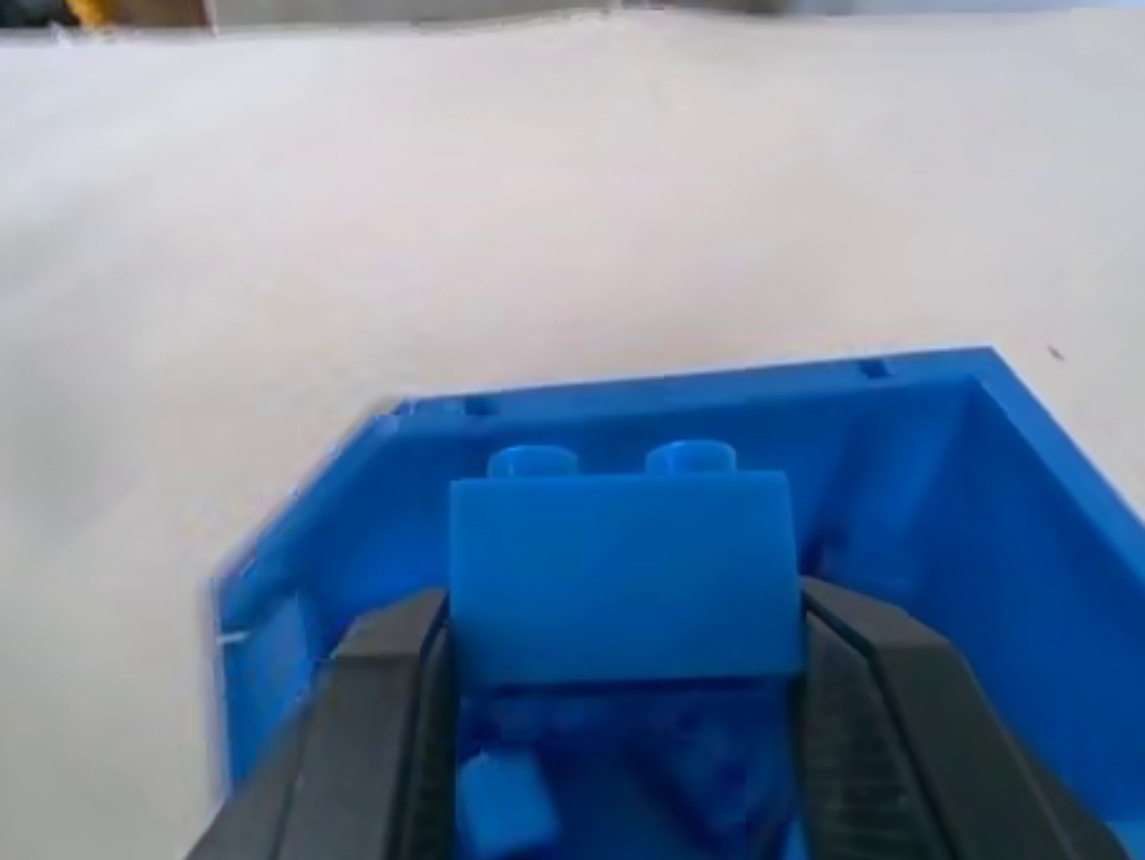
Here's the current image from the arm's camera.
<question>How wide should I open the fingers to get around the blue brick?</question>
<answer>0.020 m.</answer>
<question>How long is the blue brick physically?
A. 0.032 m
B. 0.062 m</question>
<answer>A</answer>
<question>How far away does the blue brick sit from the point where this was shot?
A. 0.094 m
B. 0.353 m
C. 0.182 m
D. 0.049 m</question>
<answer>A</answer>
